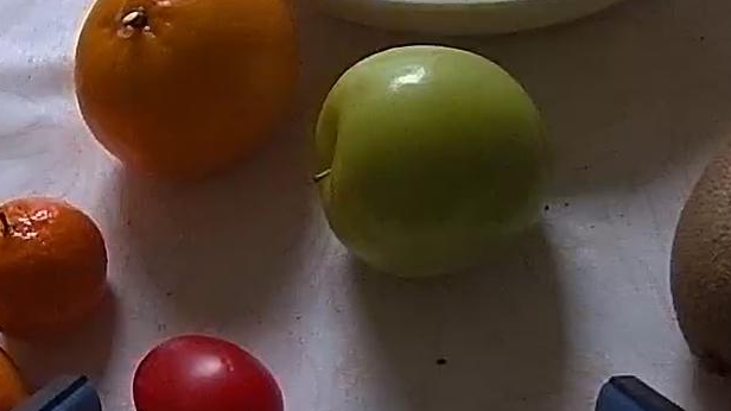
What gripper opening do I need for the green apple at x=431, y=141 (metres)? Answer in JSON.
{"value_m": 0.051}
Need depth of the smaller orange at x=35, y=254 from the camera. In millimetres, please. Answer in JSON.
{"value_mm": 204}
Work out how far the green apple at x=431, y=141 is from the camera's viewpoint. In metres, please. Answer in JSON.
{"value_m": 0.187}
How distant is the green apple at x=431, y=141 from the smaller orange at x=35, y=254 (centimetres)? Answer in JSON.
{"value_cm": 9.8}
